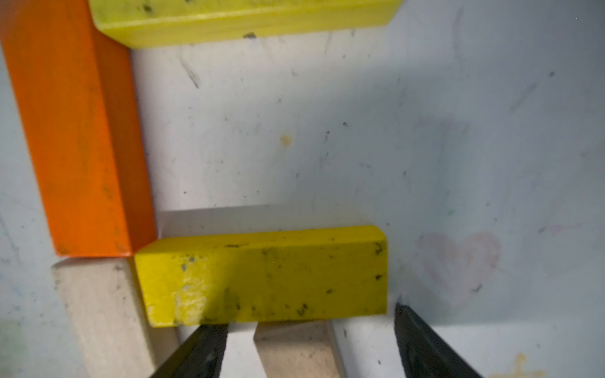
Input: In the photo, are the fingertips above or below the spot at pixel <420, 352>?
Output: The fingertips appear above the spot at pixel <420, 352> in the photo.
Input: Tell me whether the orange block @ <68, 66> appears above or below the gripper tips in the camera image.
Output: The orange block @ <68, 66> appears above the gripper tips in the camera image.
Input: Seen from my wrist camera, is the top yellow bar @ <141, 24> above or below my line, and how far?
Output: Target offset 0.102m up.
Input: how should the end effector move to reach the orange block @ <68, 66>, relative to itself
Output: Roughly 0.072m to the left, 0.092m up and 0.010m forward.
